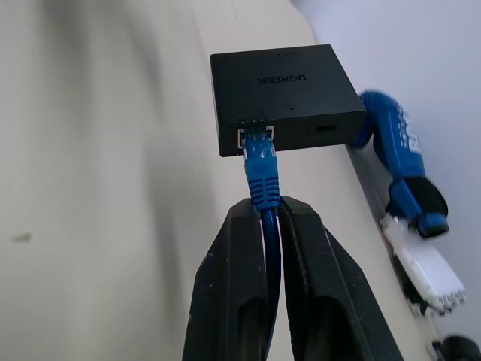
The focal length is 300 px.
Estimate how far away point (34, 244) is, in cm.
12.9
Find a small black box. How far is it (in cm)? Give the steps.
Pixel: (296, 92)
Edges: (215, 105), (354, 91)
Apparent size = √((354 - 215)² + (105 - 91)²) = 140 px
Physical size ≈ 5.2 cm
Depth = focal length × physical size / apparent size = 300 × 5.2 / 140 = 11.1 cm
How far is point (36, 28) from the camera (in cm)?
17.2
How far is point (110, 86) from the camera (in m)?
0.198
